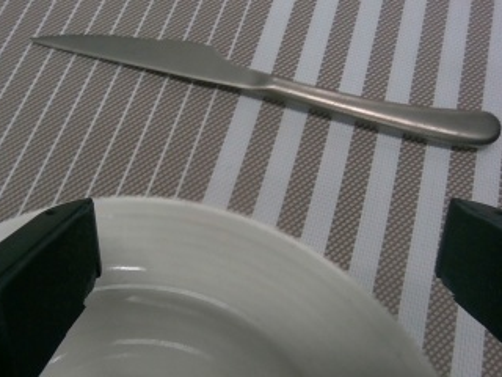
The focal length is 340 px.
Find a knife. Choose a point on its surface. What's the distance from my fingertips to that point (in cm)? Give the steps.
Where the fingertips would meet: pixel (261, 208), depth ≈ 11.2 cm
Knife: pixel (280, 87), depth ≈ 16.1 cm
Forward = object depth - fingertip depth = 16.1 - 11.2 = 4.9 cm
Right of the fingertips ≈ 1.3 cm
Down from the fingertips ≈ -5.4 cm
Distance = sqrt(forward^2 + right^2 + down^2) = sqrt(4.9^2 + 1.3^2 + (-5.4)^2) = 7.4 cm
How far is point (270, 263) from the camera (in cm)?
11.1
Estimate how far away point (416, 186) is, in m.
0.151
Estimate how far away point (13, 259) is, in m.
0.061
